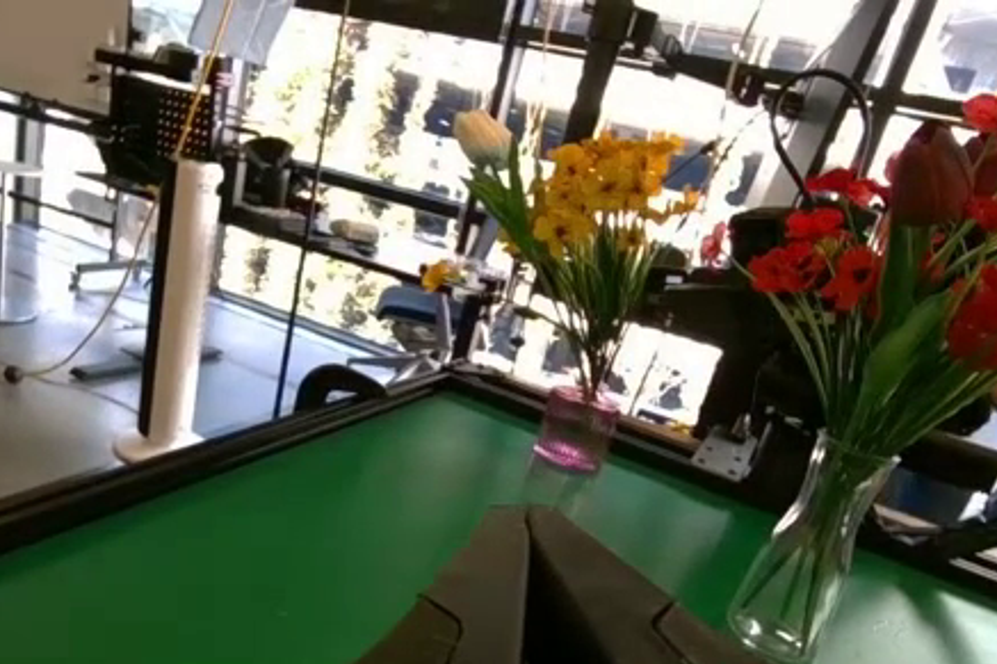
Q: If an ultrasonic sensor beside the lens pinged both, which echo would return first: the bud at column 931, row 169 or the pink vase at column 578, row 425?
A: the bud
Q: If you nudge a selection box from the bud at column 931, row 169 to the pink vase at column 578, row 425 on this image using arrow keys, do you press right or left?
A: left
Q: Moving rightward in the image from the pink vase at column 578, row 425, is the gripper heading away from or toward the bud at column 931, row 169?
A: toward
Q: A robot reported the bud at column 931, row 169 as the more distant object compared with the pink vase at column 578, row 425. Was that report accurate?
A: no
